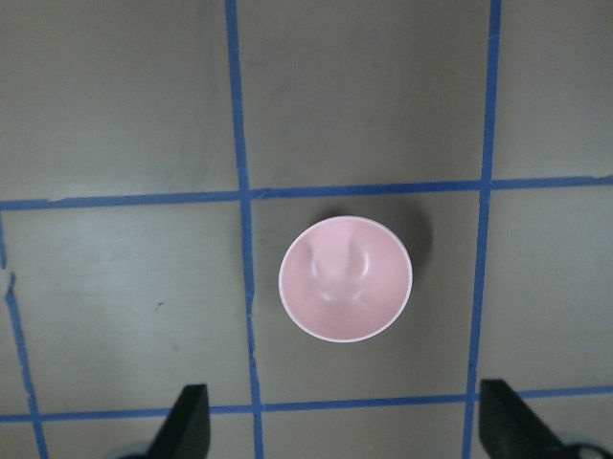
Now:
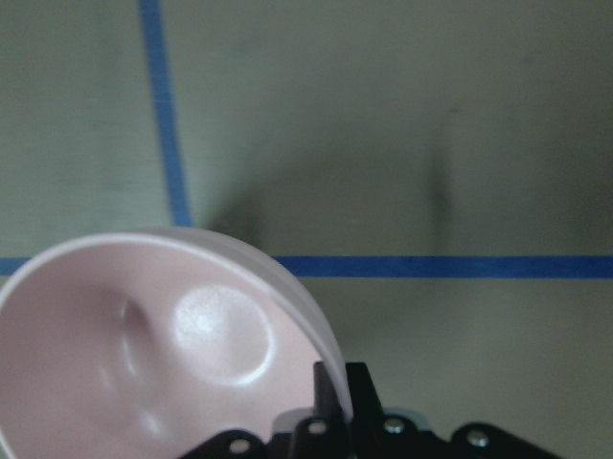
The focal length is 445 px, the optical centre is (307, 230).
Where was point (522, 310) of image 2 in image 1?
[398, 210]
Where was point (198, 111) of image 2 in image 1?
[250, 120]
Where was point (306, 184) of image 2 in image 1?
[302, 155]
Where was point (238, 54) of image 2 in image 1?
[270, 95]
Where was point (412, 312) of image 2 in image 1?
[351, 214]
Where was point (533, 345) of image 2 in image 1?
[404, 226]
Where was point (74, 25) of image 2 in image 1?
[187, 78]
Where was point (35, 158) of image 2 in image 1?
[160, 143]
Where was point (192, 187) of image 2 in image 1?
[245, 157]
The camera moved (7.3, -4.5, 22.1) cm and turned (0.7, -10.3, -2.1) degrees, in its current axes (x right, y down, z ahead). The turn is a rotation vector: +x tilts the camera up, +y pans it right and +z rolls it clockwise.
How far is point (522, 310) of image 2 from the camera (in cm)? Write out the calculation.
Same point in image 1: (398, 210)
Lens distortion: small
With the camera's turn undone = (398, 210) rotated by (-0.7, 10.3, 2.1) degrees = (486, 220)
Parallax in y = 220 - 310 = -90 px
Pixels from centre = 220 - 230 = -10 px
Depth = (focal length · move down - pixels from centre · move ahead) / parallax = (445 · (-4.5) - (-10) · 22.1) / (-90) = (-2002.5 - (-221)) / (-90) = -1781.5 / (-90) = 19.8 cm
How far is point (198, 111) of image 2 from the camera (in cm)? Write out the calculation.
Same point in image 1: (250, 120)
Lens distortion: small
With the camera's turn undone = (250, 120) rotated by (-0.7, 10.3, 2.1) degrees = (334, 126)
Parallax in x = 334 - 198 = 136 px
Pixels from centre = 334 - 307 = 27 px
Depth = (focal length · move right - pixels from centre · move ahead) / parallax = (445 · 7.3 - 27 · 22.1) / 136 = (3248.5 - 596.7) / 136 = 2651.8 / 136 = 19.5 cm
